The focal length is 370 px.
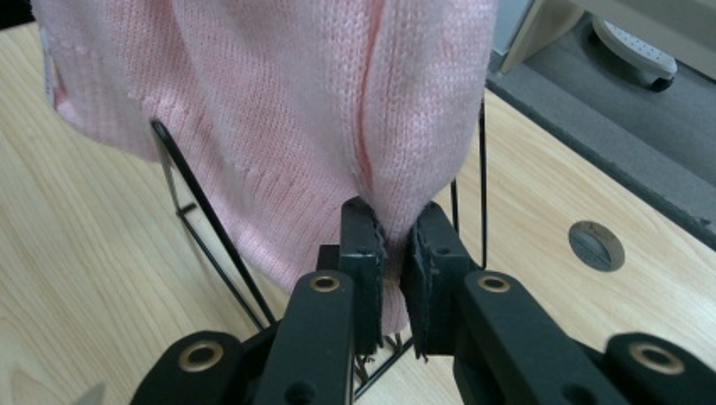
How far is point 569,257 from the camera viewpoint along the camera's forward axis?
0.308 metres

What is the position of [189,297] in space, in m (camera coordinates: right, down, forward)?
(-0.117, 0.067, 0.257)

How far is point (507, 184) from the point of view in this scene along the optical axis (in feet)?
1.128

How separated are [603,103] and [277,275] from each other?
5.234 feet

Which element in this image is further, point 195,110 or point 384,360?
point 384,360

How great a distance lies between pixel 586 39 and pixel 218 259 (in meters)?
1.874

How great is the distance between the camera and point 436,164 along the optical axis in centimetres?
8.3

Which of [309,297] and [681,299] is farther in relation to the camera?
[681,299]

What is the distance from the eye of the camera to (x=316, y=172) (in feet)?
0.359

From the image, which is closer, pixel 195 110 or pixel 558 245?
pixel 195 110

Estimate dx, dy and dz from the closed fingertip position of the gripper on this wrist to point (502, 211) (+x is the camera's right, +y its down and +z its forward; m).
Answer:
(0.120, 0.002, 0.214)

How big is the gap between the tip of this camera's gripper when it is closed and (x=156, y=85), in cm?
8.5

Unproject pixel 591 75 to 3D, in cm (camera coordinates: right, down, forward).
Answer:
(93.5, -50.7, 145.1)

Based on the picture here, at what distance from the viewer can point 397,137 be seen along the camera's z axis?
3.07 inches

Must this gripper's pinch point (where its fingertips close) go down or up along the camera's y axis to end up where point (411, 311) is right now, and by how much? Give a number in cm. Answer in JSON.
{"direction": "down", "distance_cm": 1.9}

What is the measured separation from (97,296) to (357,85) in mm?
265

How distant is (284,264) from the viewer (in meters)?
0.144

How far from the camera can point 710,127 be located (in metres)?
1.349

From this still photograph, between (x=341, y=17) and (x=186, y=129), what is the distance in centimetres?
7.9

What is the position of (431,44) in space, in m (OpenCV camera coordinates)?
(0.014, -0.030, 0.070)

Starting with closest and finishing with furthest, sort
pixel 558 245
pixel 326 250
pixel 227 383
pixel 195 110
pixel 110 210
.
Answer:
pixel 227 383
pixel 326 250
pixel 195 110
pixel 110 210
pixel 558 245

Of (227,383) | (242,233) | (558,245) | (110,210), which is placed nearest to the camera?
(227,383)

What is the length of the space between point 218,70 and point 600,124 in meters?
1.521

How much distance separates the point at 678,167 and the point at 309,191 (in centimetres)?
155.2

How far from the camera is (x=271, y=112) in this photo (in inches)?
4.09

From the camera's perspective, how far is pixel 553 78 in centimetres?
141.8

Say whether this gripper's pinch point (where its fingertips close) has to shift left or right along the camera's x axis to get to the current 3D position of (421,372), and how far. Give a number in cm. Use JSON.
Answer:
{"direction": "right", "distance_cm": 3.4}
